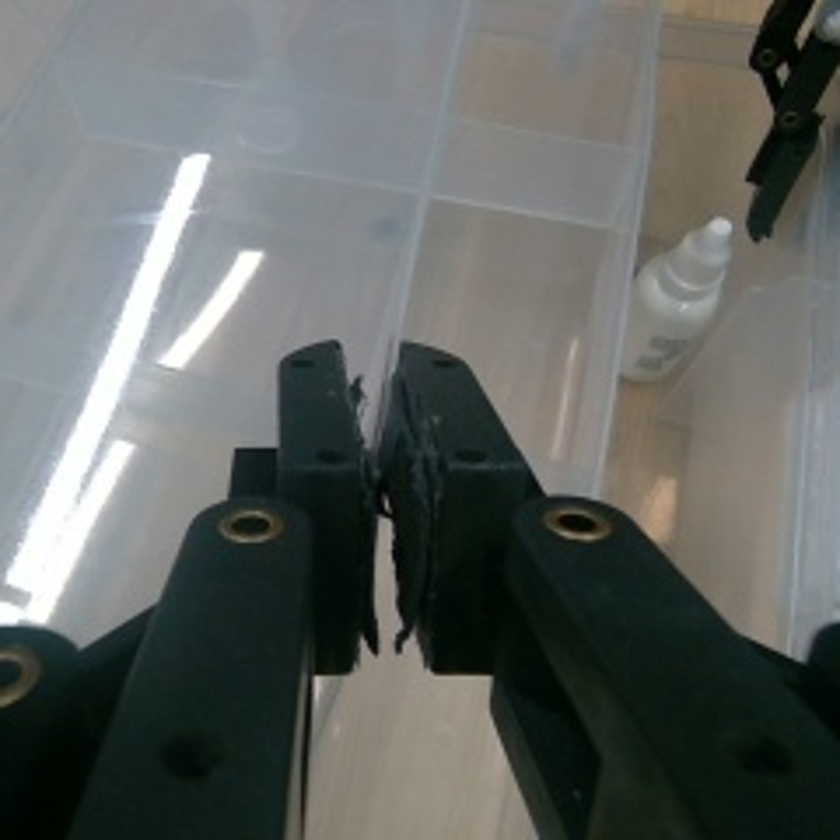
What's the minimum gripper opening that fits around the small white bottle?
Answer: 1.1 inches.
